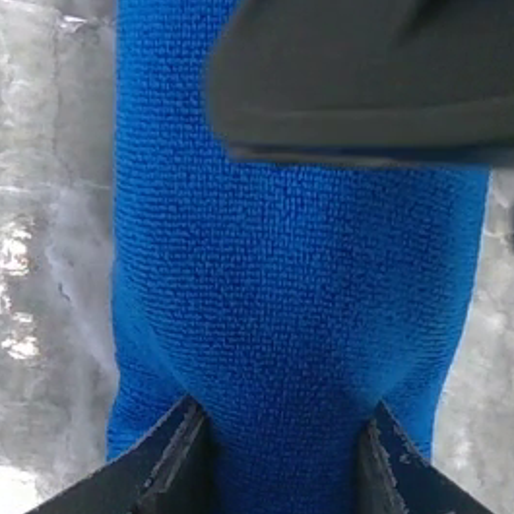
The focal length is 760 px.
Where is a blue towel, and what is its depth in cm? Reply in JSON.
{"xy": [289, 297], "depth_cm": 11.9}
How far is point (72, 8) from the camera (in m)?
0.153
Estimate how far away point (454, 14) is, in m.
0.065
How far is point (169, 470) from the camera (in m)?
0.101
